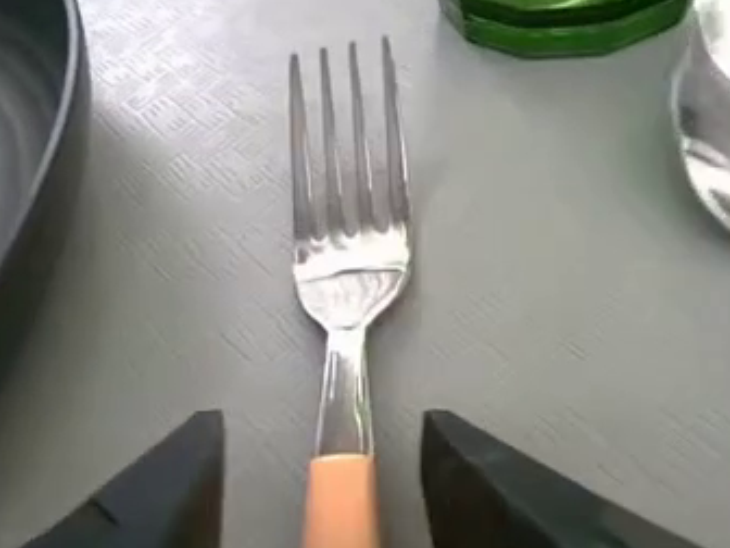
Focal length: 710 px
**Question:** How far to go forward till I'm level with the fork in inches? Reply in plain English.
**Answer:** Only counting the approach direction, the fork is forward of the fingertip plane by 1.8 inches.

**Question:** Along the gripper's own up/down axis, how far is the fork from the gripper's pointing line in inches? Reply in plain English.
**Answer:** In the eye-in-hand camera, the up/down gap between the gripper's aim and the fork is 1.0 inches up.

